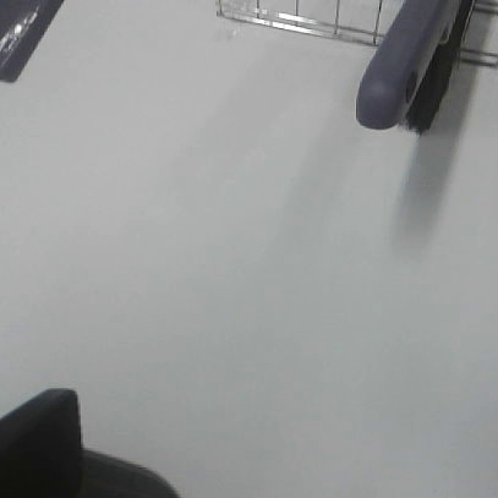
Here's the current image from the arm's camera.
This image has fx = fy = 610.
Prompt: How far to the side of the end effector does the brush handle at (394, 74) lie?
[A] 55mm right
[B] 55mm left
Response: [A]

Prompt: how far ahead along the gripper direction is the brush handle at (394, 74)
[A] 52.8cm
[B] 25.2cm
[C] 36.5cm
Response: [B]

